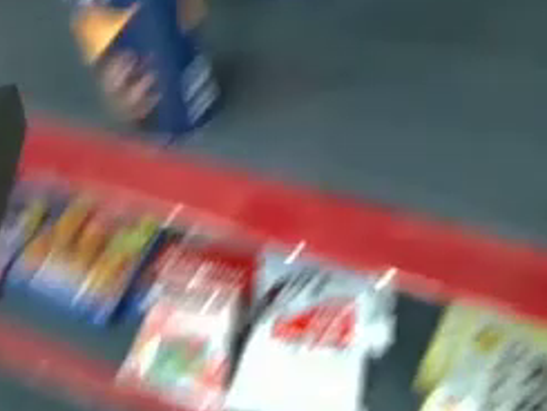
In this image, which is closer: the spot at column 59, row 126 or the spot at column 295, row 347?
the spot at column 59, row 126
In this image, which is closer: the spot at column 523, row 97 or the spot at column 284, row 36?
the spot at column 523, row 97
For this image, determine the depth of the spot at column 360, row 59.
~18.1 inches
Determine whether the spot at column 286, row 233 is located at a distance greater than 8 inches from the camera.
yes
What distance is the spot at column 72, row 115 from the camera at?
~18.4 inches
